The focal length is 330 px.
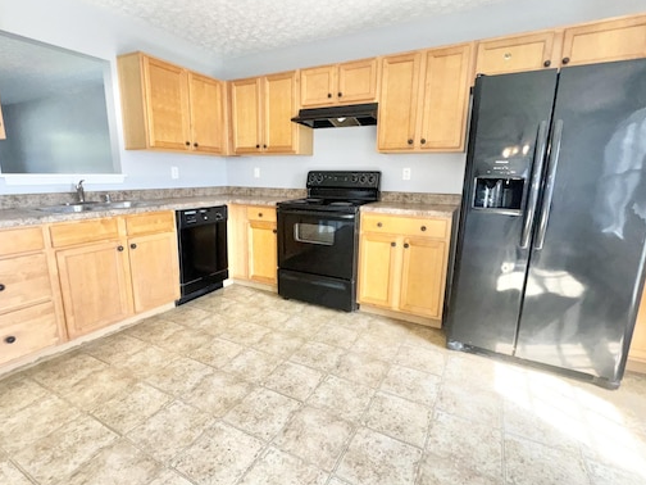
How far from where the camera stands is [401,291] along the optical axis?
2.70m

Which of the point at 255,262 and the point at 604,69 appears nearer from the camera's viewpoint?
the point at 604,69

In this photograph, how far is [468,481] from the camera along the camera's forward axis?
1.34 metres

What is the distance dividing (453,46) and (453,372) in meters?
2.31

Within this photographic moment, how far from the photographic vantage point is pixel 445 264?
2.51 m

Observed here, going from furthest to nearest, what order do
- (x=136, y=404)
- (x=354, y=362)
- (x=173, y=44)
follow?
(x=173, y=44) > (x=354, y=362) > (x=136, y=404)

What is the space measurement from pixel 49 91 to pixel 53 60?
5.69 ft

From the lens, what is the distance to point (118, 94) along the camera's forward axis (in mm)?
2748

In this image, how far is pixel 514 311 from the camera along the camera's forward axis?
214cm

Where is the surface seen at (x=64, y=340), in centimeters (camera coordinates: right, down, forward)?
(-172, 65, 208)

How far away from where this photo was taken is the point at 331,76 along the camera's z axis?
9.60 feet

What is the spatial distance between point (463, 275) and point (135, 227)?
2415mm

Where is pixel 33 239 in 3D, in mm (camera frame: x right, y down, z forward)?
(-1731, -19, 1865)

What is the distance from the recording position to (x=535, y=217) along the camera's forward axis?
1992mm

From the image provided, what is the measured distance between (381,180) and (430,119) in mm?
715

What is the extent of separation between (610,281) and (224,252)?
9.88ft

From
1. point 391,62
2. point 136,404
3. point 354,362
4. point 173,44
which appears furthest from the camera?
point 173,44

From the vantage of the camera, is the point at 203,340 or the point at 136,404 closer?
the point at 136,404

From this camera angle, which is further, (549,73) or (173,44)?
(173,44)

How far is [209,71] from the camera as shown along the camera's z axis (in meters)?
3.67

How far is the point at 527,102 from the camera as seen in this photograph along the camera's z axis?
75.3 inches

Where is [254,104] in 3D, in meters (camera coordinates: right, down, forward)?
(-0.71, -1.41, 3.32)

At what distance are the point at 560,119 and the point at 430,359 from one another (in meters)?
1.62
